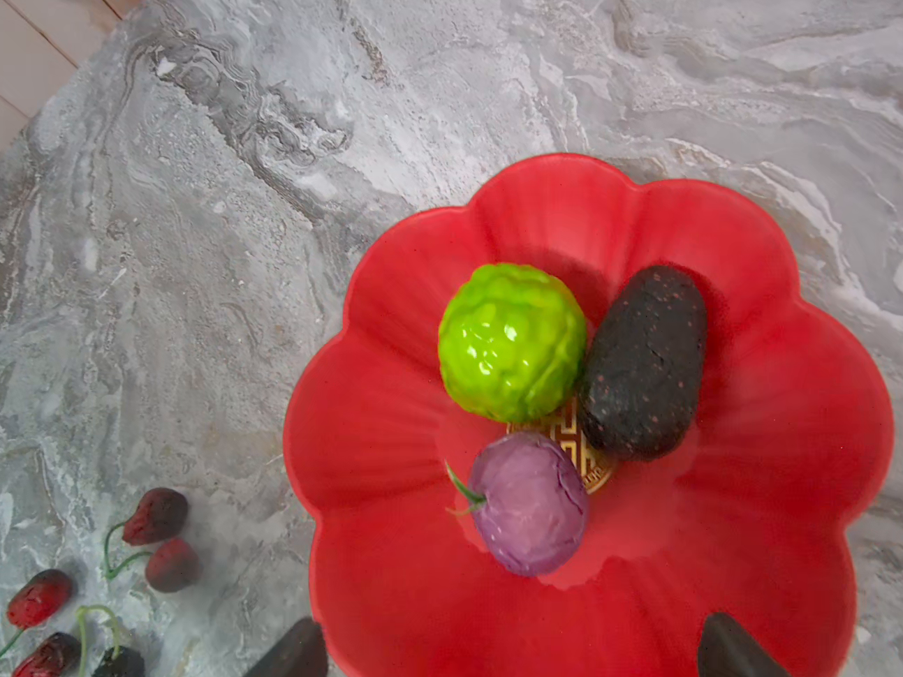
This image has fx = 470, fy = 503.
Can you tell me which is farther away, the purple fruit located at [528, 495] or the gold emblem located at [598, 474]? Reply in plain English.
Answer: Given the purple fruit located at [528, 495] and the gold emblem located at [598, 474], the farther one from the lens is the gold emblem.
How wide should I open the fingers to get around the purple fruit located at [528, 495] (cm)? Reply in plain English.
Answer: The true width of the purple fruit located at [528, 495] is 4.7 centimeters.
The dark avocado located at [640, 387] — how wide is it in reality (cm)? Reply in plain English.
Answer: In reality, the dark avocado located at [640, 387] is 4.7 centimeters wide.
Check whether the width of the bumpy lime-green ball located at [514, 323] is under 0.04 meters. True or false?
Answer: False.
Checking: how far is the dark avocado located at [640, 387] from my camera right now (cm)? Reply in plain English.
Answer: The camera sees the dark avocado located at [640, 387] at a depth of 19.3 centimeters.
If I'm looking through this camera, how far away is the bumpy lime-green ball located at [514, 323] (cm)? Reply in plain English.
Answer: The depth of the bumpy lime-green ball located at [514, 323] is 19.5 centimeters.
